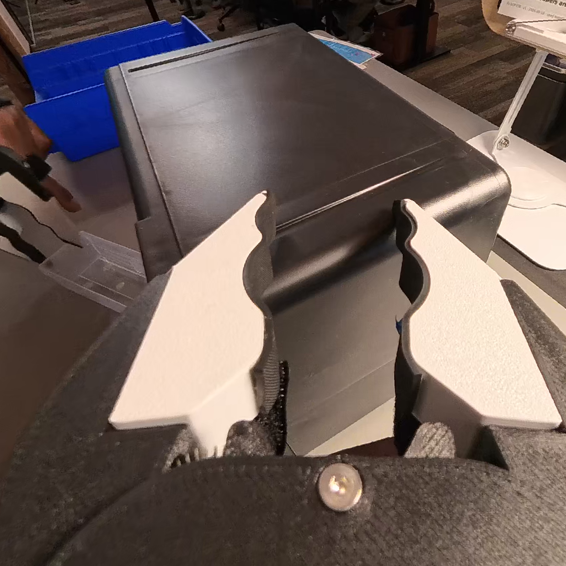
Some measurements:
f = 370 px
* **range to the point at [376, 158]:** 17.0cm
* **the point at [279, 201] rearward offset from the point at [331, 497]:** 10.7cm
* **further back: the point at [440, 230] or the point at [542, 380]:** The point at [440, 230]
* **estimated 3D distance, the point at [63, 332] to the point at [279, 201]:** 34.9cm
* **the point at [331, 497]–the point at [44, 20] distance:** 566.0cm
